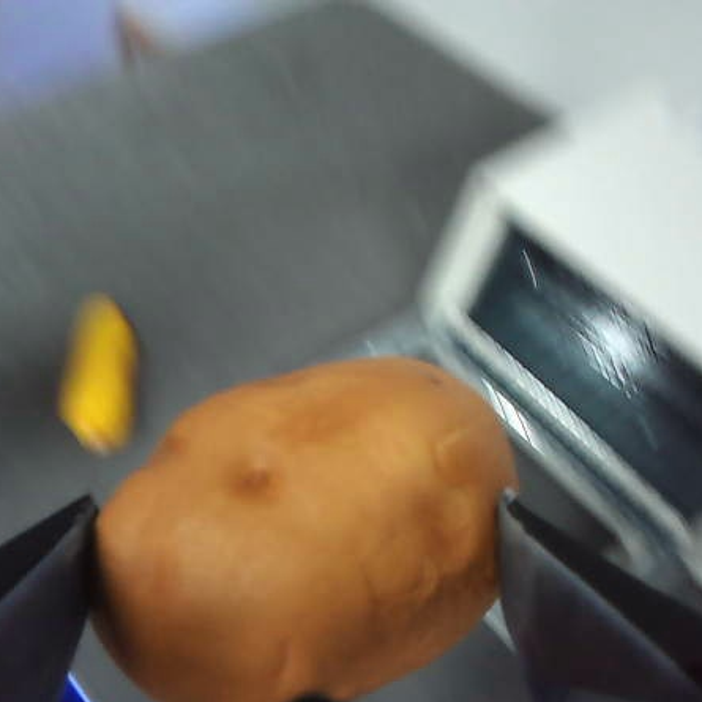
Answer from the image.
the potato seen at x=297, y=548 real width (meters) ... 0.081
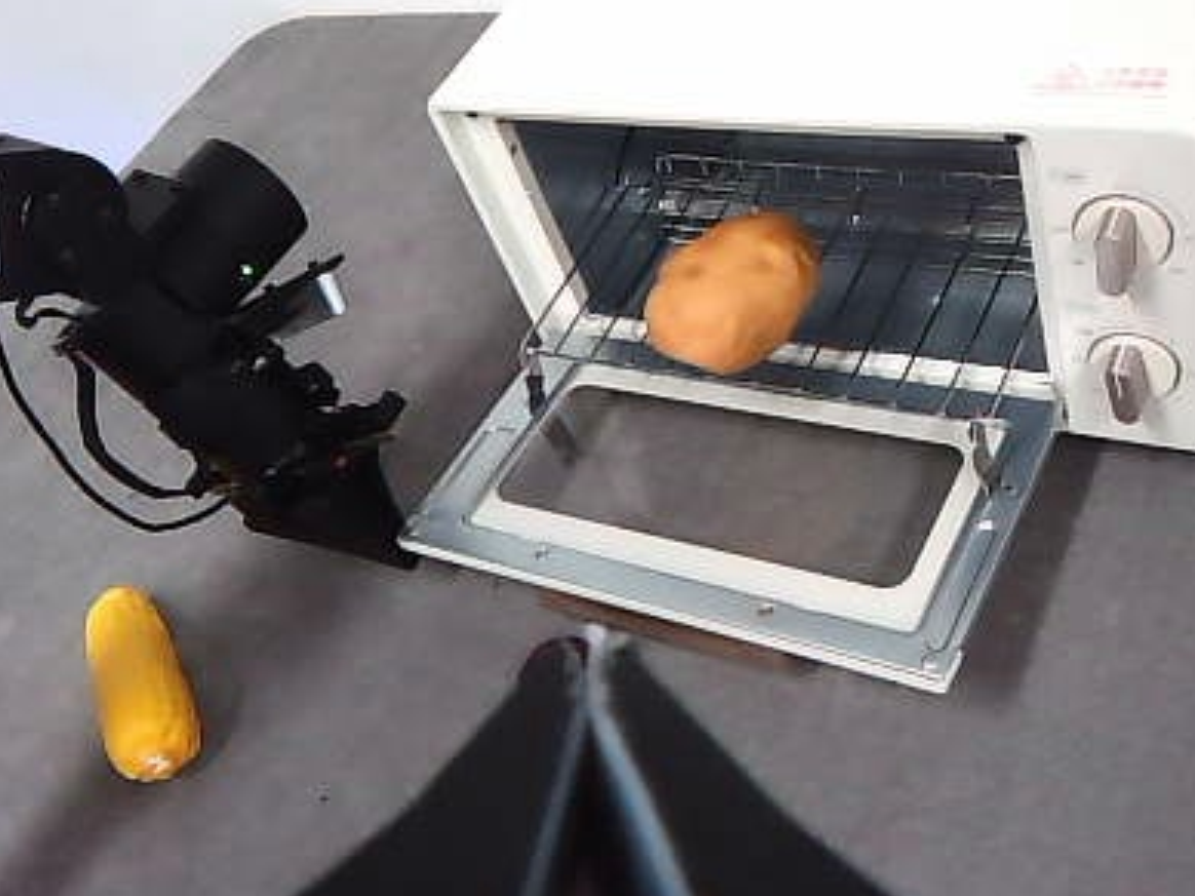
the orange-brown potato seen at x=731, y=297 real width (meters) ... 0.065
